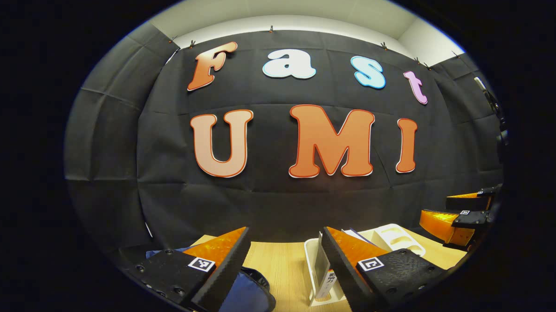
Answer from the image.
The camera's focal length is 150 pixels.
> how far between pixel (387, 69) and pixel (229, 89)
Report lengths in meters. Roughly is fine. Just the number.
0.89
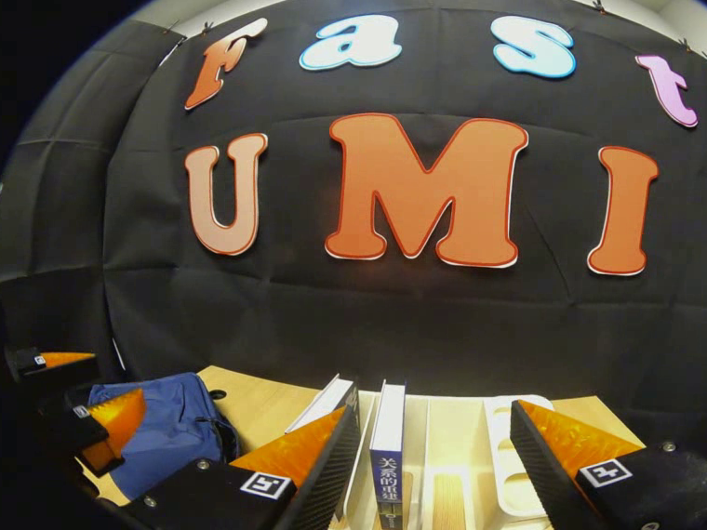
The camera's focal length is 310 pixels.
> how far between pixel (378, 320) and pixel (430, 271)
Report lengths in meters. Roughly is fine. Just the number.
0.16
